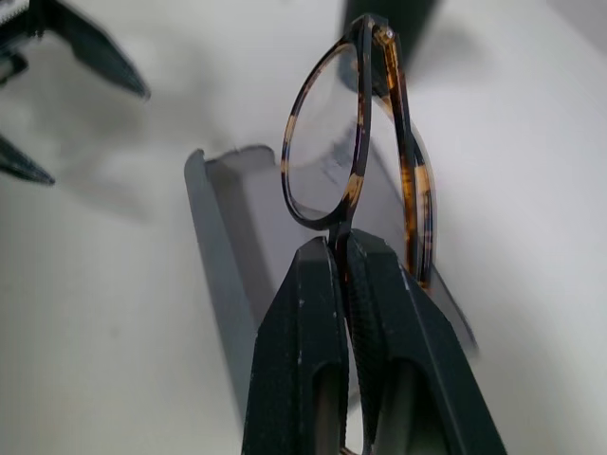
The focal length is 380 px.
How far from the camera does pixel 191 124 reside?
0.28 m

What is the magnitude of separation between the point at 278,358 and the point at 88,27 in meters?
0.24

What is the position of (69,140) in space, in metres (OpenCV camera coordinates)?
(-0.164, -0.061, 0.264)

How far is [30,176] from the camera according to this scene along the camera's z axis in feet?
0.69

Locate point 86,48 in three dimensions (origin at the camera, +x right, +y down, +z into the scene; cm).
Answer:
(-12.5, -10.5, 21.7)

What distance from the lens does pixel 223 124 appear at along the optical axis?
0.28 m

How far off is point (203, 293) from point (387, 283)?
0.545ft

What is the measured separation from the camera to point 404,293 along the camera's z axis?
6.8cm

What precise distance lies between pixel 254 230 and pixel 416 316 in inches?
7.20

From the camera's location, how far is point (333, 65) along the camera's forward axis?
0.14 meters

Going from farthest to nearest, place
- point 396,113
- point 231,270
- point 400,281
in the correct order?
1. point 231,270
2. point 396,113
3. point 400,281

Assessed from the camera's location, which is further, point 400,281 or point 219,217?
point 219,217

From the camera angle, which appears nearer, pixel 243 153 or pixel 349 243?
pixel 349 243

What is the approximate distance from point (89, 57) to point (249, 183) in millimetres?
122

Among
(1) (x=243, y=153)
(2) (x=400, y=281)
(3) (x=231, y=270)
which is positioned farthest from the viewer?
(1) (x=243, y=153)

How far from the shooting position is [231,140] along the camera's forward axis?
278mm

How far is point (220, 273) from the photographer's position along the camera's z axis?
21.5 centimetres

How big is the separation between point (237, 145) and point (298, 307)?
22.6 centimetres

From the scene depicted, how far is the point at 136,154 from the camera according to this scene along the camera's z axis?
0.26 m

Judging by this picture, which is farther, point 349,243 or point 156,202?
point 156,202

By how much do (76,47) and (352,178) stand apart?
0.21 meters

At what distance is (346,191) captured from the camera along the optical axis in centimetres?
9.5

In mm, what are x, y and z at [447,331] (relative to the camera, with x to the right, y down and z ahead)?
(26, 18, 64)
